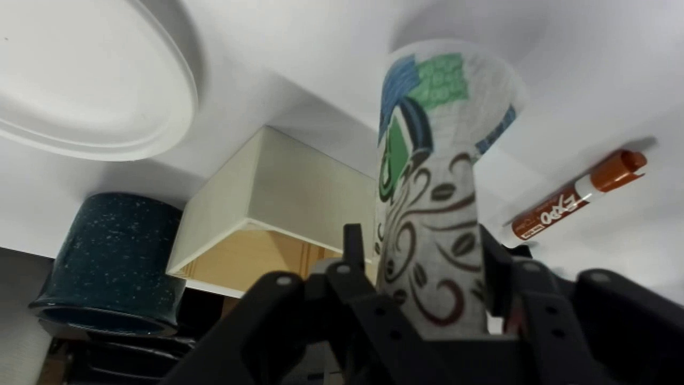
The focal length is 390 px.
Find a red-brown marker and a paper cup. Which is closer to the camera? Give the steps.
Red-brown marker: pixel (577, 195), depth ≈ 25.5 cm
Paper cup: pixel (429, 208), depth ≈ 14.4 cm
Depths: 14.4 < 25.5
Closer to the camera: paper cup
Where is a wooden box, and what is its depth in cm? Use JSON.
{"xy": [315, 187], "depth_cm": 24.3}
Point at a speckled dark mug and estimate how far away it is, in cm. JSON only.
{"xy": [117, 256], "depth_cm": 29.3}
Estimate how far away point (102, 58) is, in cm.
20.1
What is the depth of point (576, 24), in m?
0.168
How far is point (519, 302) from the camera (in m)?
0.108
